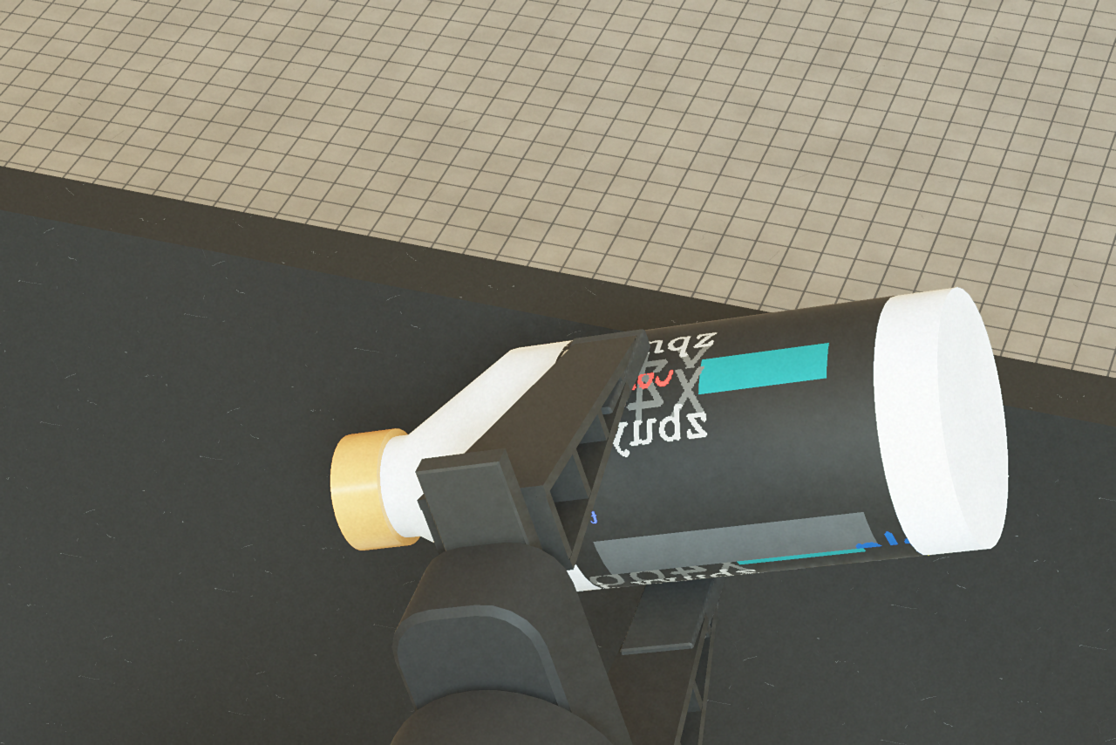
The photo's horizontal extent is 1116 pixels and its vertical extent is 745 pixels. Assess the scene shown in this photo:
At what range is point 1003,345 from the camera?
253.4cm

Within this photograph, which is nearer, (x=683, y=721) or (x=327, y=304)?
(x=683, y=721)

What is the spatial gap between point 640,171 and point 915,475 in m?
2.088

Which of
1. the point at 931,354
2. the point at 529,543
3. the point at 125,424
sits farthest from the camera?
the point at 125,424

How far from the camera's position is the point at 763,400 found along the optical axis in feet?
2.253

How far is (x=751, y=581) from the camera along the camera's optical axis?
0.820m

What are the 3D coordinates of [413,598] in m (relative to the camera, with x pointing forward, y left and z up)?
(0.619, 0.030, -0.047)

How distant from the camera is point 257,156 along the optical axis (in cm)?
277.9

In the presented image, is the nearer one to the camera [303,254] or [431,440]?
[431,440]

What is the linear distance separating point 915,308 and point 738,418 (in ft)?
0.159

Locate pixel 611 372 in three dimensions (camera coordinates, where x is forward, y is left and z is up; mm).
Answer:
(682, -12, 0)

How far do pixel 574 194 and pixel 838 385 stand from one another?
204.9 cm

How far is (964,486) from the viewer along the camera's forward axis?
68.2 centimetres

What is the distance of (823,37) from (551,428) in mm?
2321

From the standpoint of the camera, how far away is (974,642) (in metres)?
0.806

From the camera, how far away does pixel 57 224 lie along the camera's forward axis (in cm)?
82.6

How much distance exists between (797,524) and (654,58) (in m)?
2.245

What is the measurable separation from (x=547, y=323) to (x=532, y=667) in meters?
0.195

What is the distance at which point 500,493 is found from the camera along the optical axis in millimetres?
618

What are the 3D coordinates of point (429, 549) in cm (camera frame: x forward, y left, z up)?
(85.3, 3.7, -5.1)

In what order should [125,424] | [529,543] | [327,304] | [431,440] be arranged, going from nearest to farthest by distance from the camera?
1. [529,543]
2. [431,440]
3. [327,304]
4. [125,424]

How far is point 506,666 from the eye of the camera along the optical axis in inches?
23.98

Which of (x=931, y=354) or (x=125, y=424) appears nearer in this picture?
(x=931, y=354)
